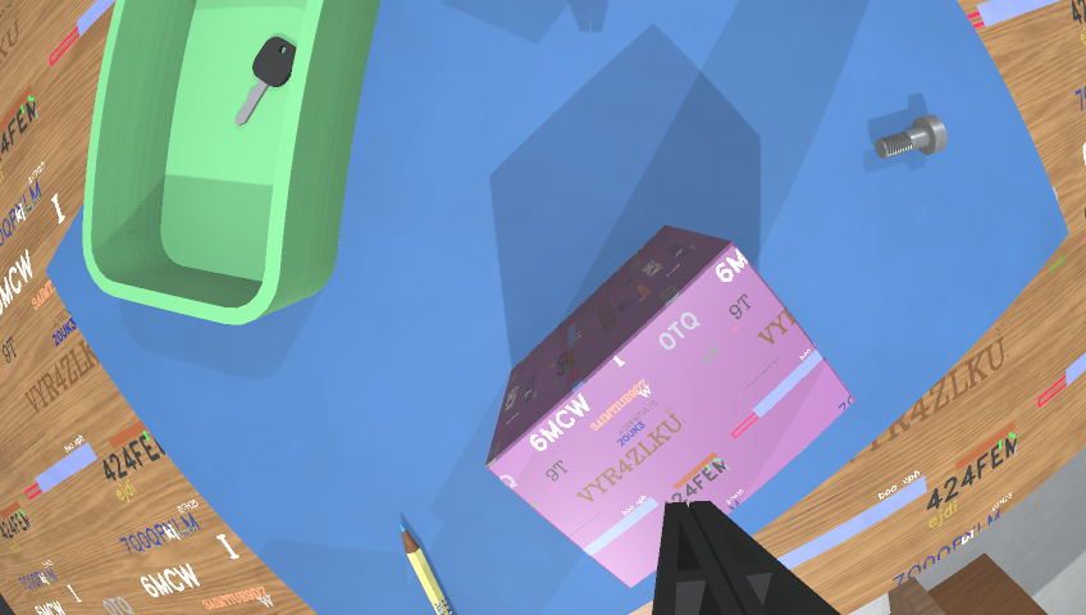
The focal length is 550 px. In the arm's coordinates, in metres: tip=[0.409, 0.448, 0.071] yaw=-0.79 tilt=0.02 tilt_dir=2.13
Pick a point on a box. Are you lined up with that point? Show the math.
Box: pixel (661, 400)
Spot straight below the gripper: (642, 423)
Error right in the image ≈ 0.005 m
Error up in the image ≈ 0.008 m
Image right, in the arm's axes = (cos(yaw), sin(yaw)) = (cos(-0.79), sin(-0.79)) = (0.704, -0.710)
Image up, in the arm's axes = (-sin(yaw), cos(yaw)) = (0.710, 0.704)
Move = error right · image right + error up · image up = 0.005 · (0.704, -0.710) + 0.008 · (0.710, 0.704) = (0.009, 0.002) m
Goal = tip + move = (0.409, 0.448) + (0.009, 0.002) = (0.418, 0.450) m
Length of the move = √(0.009² + 0.002²) = 0.009 m
Lined up (within 0.02 m)? 0.009 < 0.02, so yes
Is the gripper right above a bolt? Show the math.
Bolt: pixel (918, 137)
Spot straight below the gripper: (642, 423)
Error right in the image ≈ 0.148 m
Error up in the image ≈ 0.101 m
Image right, in the arm's axes = (cos(yaw), sin(yaw)) = (cos(-0.79), sin(-0.79)) = (0.704, -0.710)
Image up, in the arm's axes = (-sin(yaw), cos(yaw)) = (0.710, 0.704)
Move = error right · image right + error up · image up = 0.148 · (0.704, -0.710) + 0.101 · (0.710, 0.704) = (0.176, -0.034) m
Goal = tip + move = (0.409, 0.448) + (0.176, -0.034) = (0.585, 0.414) m
Length of the move = √(0.176² + (-0.034)²) = 0.179 m
Lined up (within 0.02 m)? 0.179 ≥ 0.02, so no
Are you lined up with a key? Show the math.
Key: pixel (268, 73)
Spot straight below the gripper: (642, 423)
Error right in the image ≈ -0.160 m
Error up in the image ≈ 0.128 m
Image right, in the arm's axes = (cos(yaw), sin(yaw)) = (cos(-0.79), sin(-0.79)) = (0.704, -0.710)
Image up, in the arm's axes = (-sin(yaw), cos(yaw)) = (0.710, 0.704)
Move = error right · image right + error up · image up = -0.160 · (0.704, -0.710) + 0.128 · (0.710, 0.704) = (-0.022, 0.204) m
Goal = tip + move = (0.409, 0.448) + (-0.022, 0.204) = (0.387, 0.652) m
Length of the move = √((-0.022)² + 0.204²) = 0.205 m
Lined up (within 0.02 m)? 0.205 ≥ 0.02, so no
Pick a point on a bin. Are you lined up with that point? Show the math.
Bin: pixel (215, 171)
Spot straight below the gripper: (642, 423)
Error right in the image ≈ -0.193 m
Error up in the image ≈ 0.083 m
Image right, in the arm's axes = (cos(yaw), sin(yaw)) = (cos(-0.79), sin(-0.79)) = (0.704, -0.710)
Image up, in the arm's axes = (-sin(yaw), cos(yaw)) = (0.710, 0.704)
Move = error right · image right + error up · image up = -0.193 · (0.704, -0.710) + 0.083 · (0.710, 0.704) = (-0.077, 0.195) m
Goal = tip + move = (0.409, 0.448) + (-0.077, 0.195) = (0.332, 0.643) m
Length of the move = √((-0.077)² + 0.195²) = 0.210 m
Lined up (within 0.02 m)? 0.210 ≥ 0.02, so no
